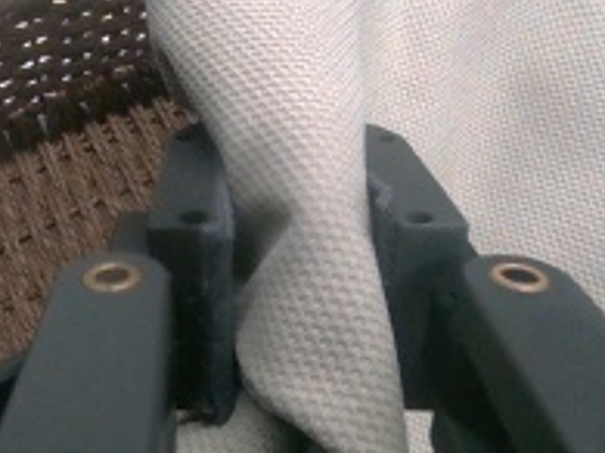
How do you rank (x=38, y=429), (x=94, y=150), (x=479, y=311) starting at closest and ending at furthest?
(x=38, y=429) → (x=479, y=311) → (x=94, y=150)

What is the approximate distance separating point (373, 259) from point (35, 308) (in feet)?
0.648

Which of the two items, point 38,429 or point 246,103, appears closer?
point 38,429

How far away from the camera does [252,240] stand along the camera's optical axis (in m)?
0.097

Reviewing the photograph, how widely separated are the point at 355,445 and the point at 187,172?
0.044 m

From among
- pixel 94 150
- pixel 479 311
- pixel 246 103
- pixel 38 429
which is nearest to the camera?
pixel 38 429

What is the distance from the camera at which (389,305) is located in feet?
0.296

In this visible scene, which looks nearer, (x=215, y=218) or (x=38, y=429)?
(x=38, y=429)

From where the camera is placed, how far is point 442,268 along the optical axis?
0.087 m

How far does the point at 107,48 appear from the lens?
0.304 m

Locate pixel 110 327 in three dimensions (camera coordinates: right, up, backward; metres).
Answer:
(-0.020, -0.011, -0.069)

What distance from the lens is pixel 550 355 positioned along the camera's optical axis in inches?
2.68

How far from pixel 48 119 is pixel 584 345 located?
0.930ft

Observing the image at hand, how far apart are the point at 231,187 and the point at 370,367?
1.27 inches

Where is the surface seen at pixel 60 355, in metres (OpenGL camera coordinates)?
(-0.024, -0.013, -0.064)

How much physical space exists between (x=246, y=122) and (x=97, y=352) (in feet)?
0.148

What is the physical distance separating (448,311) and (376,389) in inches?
0.55

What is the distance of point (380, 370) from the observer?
88mm

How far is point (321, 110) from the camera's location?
0.327 feet

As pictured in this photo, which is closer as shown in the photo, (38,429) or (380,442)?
(38,429)

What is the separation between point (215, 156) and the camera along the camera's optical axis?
10.2 cm

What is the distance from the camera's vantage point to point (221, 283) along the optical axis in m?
0.088

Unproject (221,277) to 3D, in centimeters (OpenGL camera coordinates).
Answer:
(-1.1, -0.7, -8.7)
